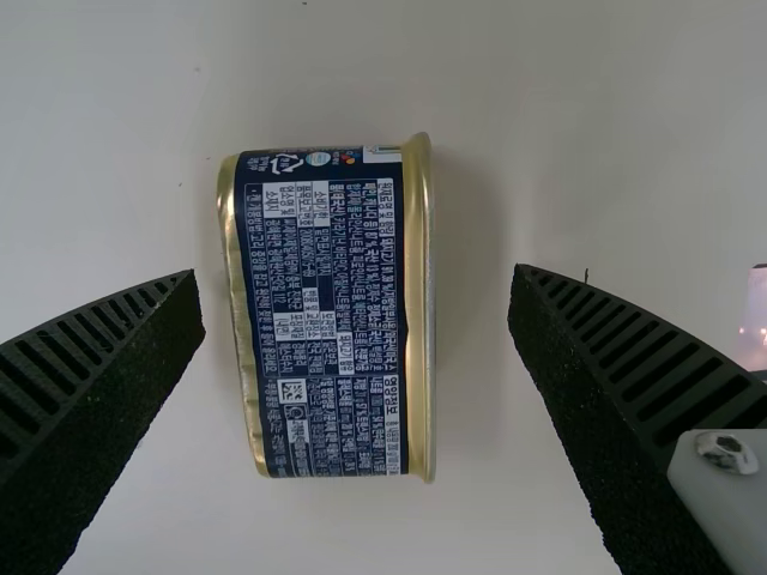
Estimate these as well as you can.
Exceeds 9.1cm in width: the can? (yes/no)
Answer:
No.
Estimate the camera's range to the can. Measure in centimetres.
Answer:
11.2cm.
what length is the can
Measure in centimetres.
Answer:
8.9cm.
